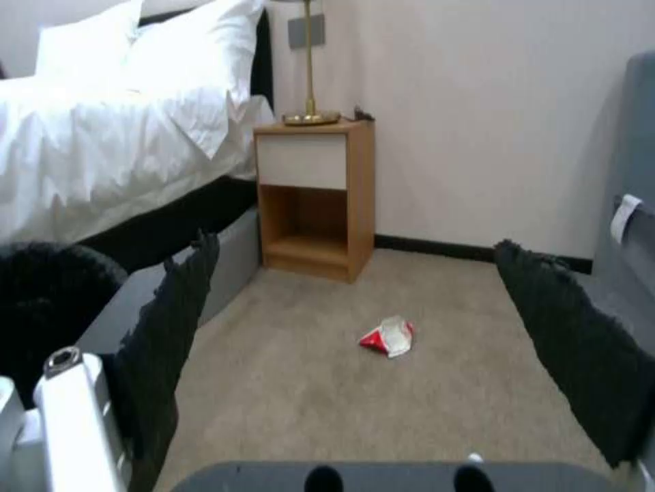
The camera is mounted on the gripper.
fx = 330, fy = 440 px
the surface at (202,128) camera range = 1.02 m
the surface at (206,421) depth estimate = 0.77 m
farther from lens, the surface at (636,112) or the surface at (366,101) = The surface at (366,101)
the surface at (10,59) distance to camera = 1.98 m
